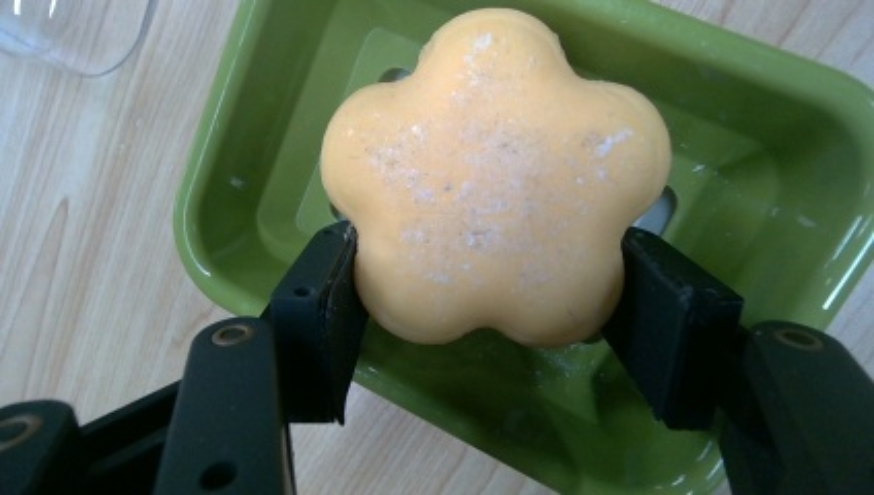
Ignore everything else; how wide is the flower-shaped orange soap @ <495, 157>?
[A] 0.034 metres
[B] 0.053 metres

[B]

So how far is the green soap dish @ <769, 118> from the flower-shaped orange soap @ <495, 157>?
[A] 0.006 metres
[B] 0.027 metres
[C] 0.012 metres
[D] 0.058 metres

[D]

